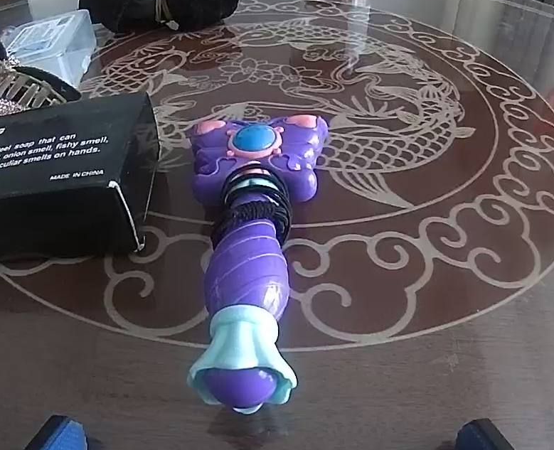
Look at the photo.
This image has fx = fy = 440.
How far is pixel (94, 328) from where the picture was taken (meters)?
around 0.133 meters
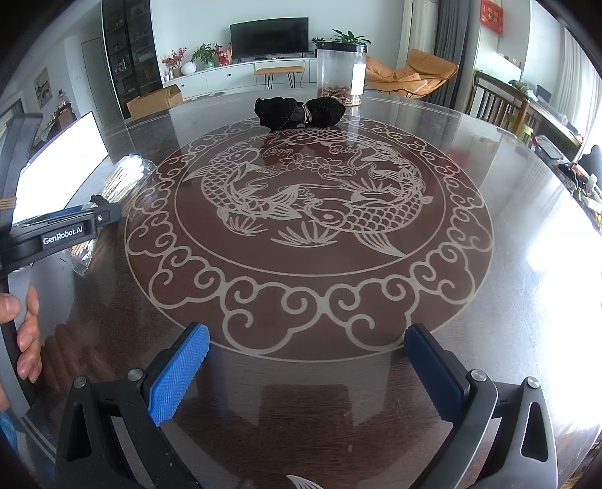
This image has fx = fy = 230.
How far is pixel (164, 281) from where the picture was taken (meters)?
around 0.136 meters
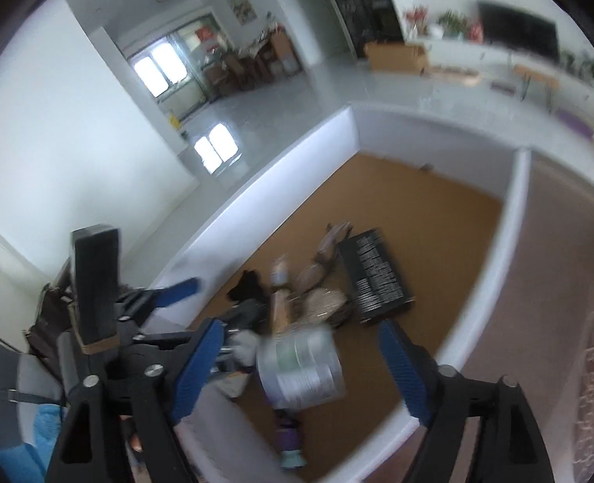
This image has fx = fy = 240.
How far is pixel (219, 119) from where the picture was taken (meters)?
around 2.978 meters
